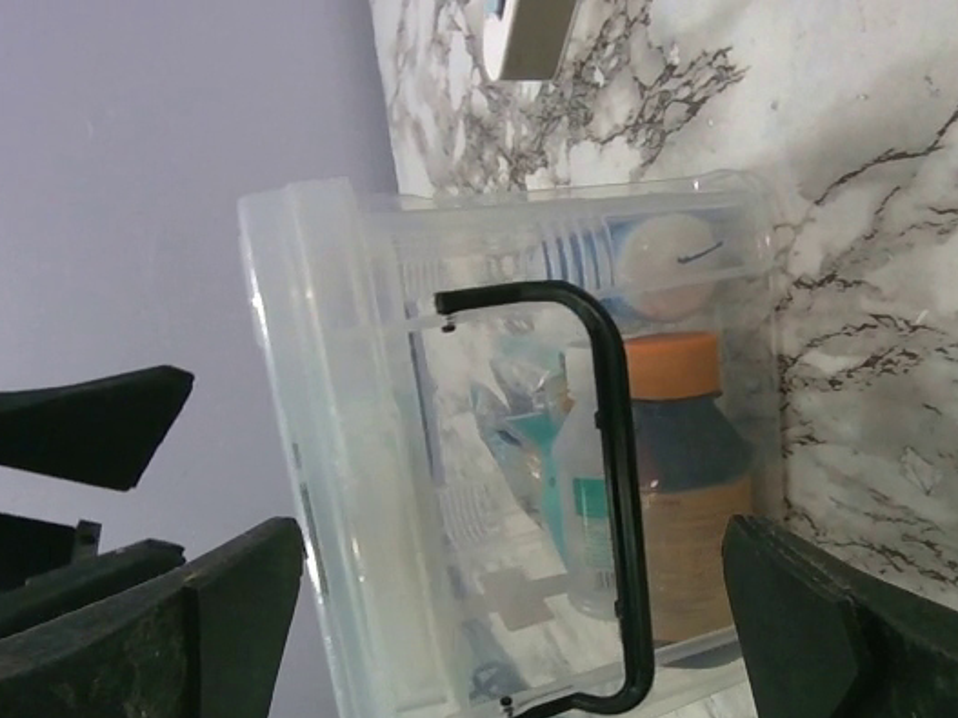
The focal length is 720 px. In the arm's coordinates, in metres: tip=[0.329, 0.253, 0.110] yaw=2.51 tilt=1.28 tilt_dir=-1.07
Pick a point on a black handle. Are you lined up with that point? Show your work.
Black handle: at (611, 382)
Spot straight below the gripper: (870, 457)
Error right in the picture ≈ -0.013 m
Error up in the picture ≈ 0.024 m
Picture right, in the arm's axes = (cos(yaw), sin(yaw)) = (cos(2.51), sin(2.51)) = (-0.807, 0.590)
Picture up, in the arm's axes = (-sin(yaw), cos(yaw)) = (-0.590, -0.807)
Move = error right · picture right + error up · picture up = -0.013 · (-0.807, 0.590) + 0.024 · (-0.590, -0.807) = (-0.004, -0.027) m
New position = tip + move = (0.329, 0.253) + (-0.004, -0.027) = (0.325, 0.226) m
Distance to move = √((-0.004)² + (-0.027)²) = 0.027 m
Lined up (within 0.02 m)? 0.027 ≥ 0.02, so no
